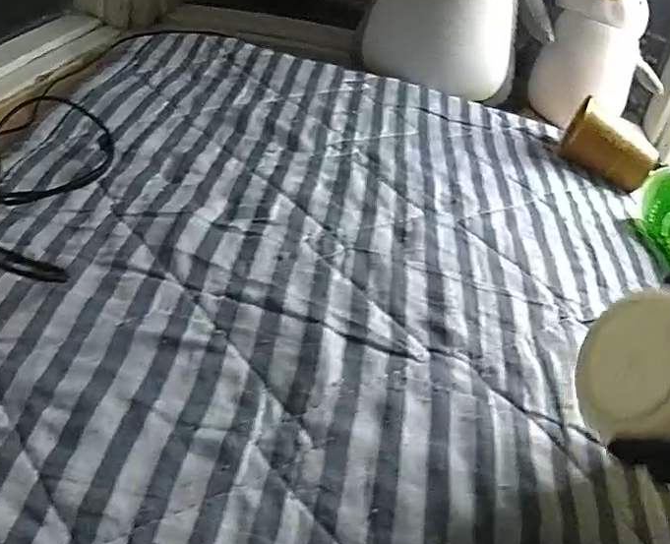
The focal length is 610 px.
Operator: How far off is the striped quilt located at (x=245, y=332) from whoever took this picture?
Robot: Around 0.296 m.
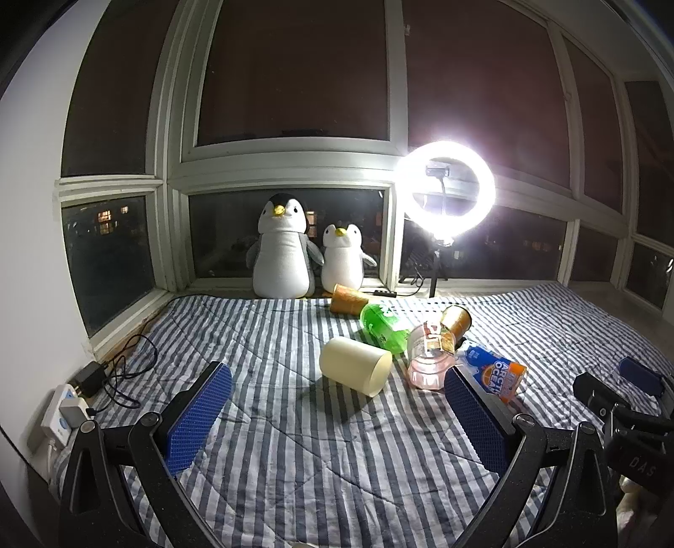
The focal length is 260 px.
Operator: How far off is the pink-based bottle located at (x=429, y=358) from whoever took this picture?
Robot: Around 0.370 m.
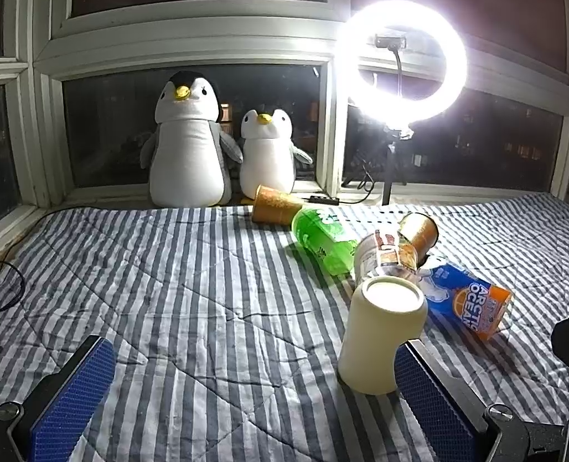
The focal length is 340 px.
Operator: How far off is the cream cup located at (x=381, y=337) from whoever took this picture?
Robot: Around 0.280 m.
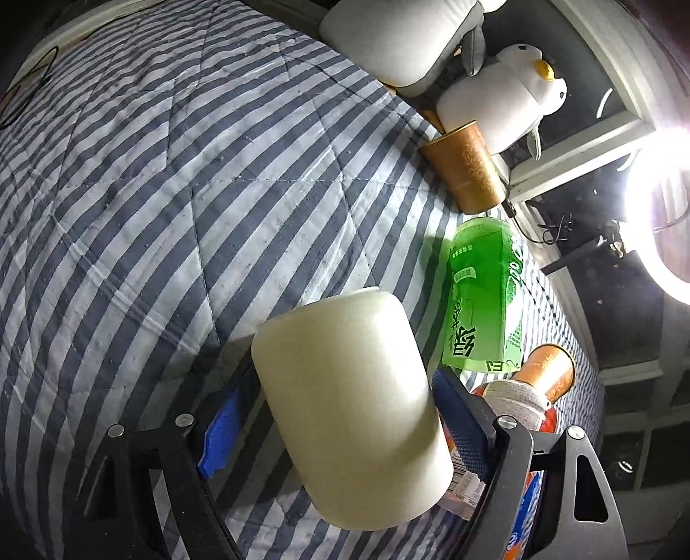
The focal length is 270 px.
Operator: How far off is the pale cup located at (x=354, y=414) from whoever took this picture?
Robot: Around 0.083 m.
